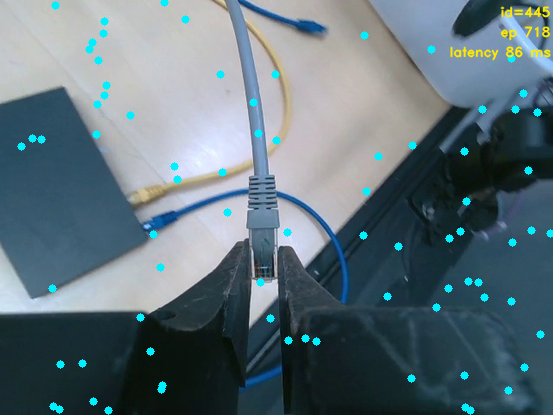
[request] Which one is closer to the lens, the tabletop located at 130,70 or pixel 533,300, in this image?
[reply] The tabletop located at 130,70.
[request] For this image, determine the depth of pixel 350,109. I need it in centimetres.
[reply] Around 44.9 centimetres.
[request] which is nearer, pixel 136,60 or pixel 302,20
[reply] Pixel 136,60.
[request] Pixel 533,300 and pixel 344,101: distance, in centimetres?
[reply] Around 42.4 centimetres.
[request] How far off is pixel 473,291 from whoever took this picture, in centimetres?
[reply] Around 47.4 centimetres.
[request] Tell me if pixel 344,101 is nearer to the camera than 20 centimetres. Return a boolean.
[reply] False
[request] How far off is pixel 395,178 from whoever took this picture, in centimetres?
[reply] Around 45.7 centimetres.
